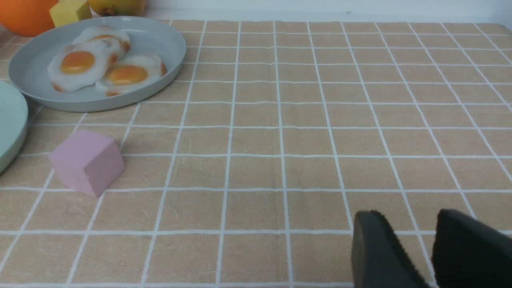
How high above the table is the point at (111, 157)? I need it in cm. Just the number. 2.3
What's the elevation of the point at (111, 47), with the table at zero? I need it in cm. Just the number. 2.3
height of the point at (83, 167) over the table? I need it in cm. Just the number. 3.3
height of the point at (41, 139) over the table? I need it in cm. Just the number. 0.0
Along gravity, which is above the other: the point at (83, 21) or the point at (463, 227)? point at (463, 227)
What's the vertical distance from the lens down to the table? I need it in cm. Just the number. 22.3
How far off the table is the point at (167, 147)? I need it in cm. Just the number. 0.0
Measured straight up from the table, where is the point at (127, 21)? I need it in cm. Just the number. 1.9
